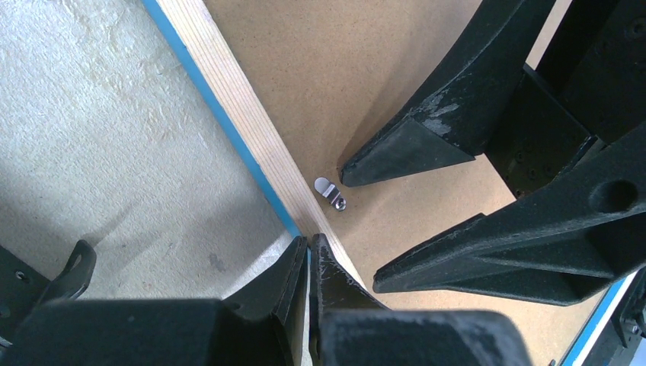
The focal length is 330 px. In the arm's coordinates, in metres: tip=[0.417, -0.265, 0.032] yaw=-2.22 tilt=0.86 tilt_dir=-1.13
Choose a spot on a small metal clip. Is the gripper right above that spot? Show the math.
Small metal clip: at (326, 188)
Spot straight below the gripper: (294, 232)
Gap right in the image: about 0.014 m
Gap up in the image: about 0.023 m
Image right, in the arm's axes = (cos(yaw), sin(yaw)) = (cos(-2.22), sin(-2.22)) = (-0.605, -0.797)
Image up, in the arm's axes = (-sin(yaw), cos(yaw)) = (0.797, -0.605)
Move = gap right * image right + gap up * image up = 0.014 * (-0.605, -0.797) + 0.023 * (0.797, -0.605) = (0.010, -0.025) m
Target = tip + move = (0.417, -0.265) + (0.010, -0.025) = (0.427, -0.290) m
Length of the move = sqrt(0.010^2 + (-0.025)^2) = 0.027 m
Lined up (within 0.02 m)? 0.027 >= 0.02, so no
